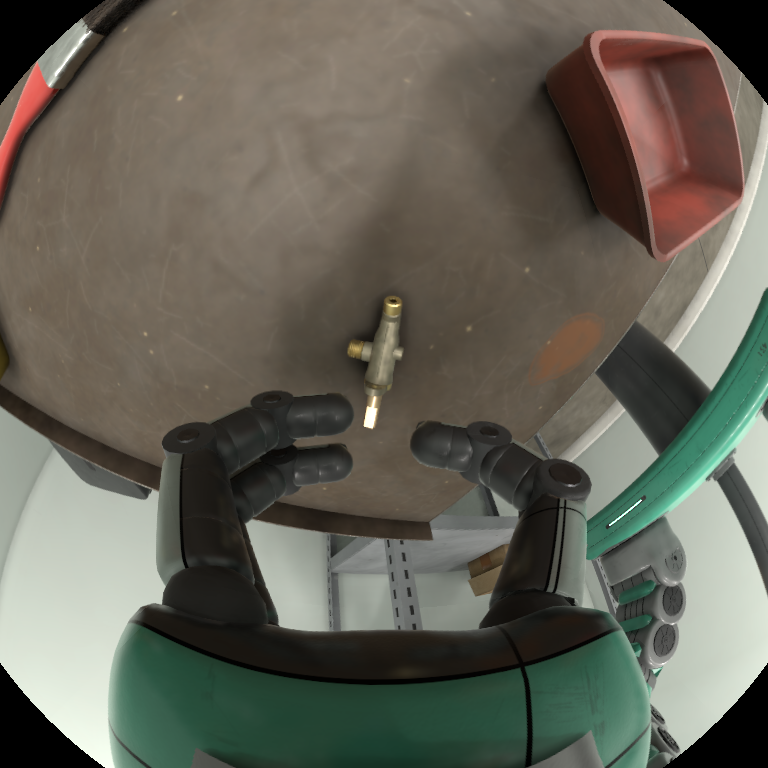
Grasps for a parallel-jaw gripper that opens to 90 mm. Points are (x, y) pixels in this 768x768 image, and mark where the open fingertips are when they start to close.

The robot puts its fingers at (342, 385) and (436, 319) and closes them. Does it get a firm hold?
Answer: Yes

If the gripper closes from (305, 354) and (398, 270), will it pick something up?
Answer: No

